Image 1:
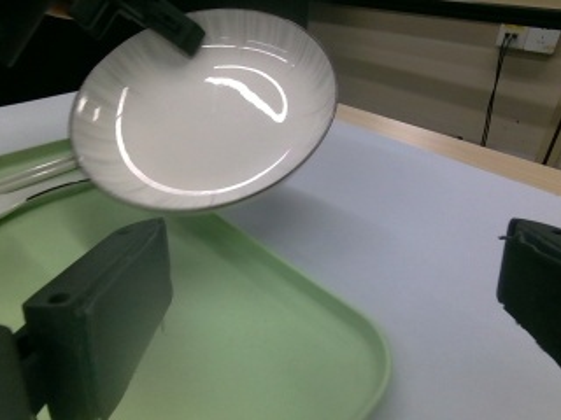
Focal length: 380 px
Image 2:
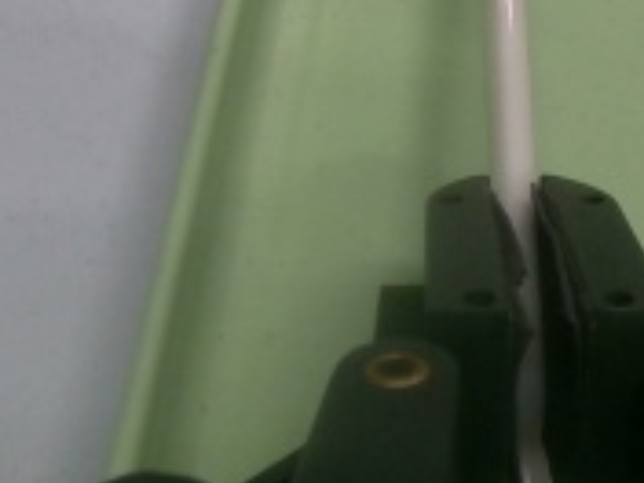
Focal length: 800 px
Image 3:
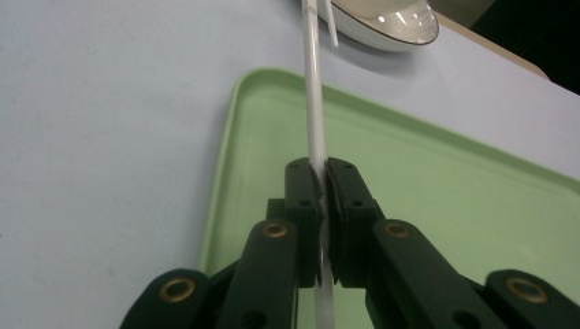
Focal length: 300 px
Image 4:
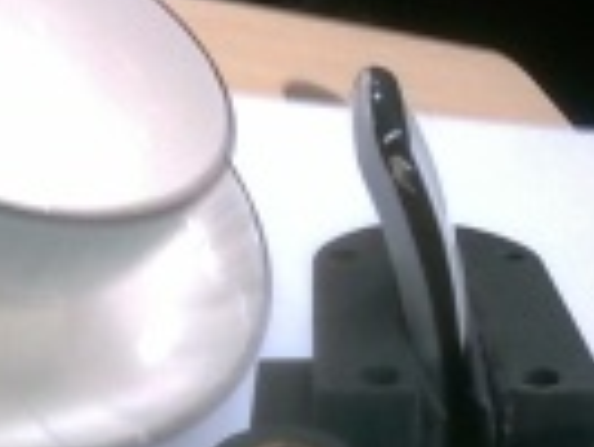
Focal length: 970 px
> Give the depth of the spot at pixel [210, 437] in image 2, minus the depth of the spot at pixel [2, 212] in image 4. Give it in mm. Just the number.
-86
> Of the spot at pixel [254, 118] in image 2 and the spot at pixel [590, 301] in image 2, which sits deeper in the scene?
spot at pixel [254, 118] in image 2
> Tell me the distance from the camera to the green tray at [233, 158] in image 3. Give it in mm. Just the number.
158
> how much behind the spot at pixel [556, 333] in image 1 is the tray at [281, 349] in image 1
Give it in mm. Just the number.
123
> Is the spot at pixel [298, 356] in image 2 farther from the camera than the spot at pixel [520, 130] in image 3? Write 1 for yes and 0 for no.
0
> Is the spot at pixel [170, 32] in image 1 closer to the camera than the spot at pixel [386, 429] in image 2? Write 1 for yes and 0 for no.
0
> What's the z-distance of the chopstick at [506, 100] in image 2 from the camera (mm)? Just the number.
122
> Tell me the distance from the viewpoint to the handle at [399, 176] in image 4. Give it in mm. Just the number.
88
